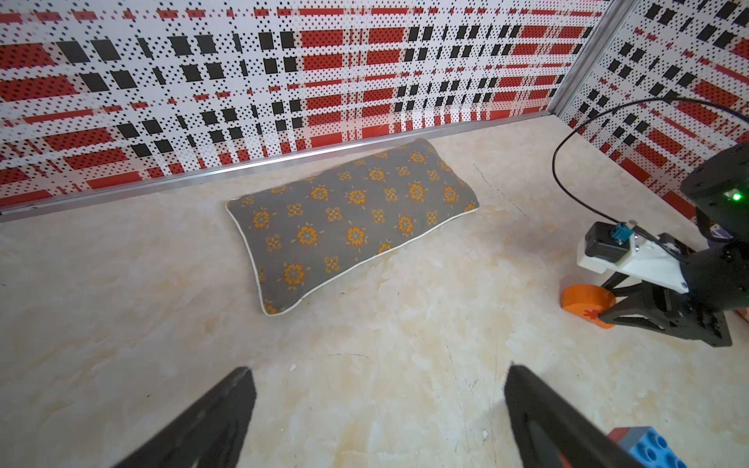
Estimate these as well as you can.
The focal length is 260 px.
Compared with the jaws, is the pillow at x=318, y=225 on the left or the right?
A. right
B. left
B. left
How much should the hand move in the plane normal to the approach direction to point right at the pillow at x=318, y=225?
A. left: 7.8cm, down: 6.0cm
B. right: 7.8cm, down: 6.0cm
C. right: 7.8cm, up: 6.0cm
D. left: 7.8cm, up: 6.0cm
A. left: 7.8cm, down: 6.0cm
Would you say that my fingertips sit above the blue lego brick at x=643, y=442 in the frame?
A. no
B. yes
B. yes
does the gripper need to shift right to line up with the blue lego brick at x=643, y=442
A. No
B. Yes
B. Yes
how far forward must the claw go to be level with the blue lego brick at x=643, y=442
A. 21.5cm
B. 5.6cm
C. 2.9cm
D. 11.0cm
B. 5.6cm
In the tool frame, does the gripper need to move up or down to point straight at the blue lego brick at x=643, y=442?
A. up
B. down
B. down
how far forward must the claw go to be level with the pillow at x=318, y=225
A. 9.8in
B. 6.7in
A. 9.8in
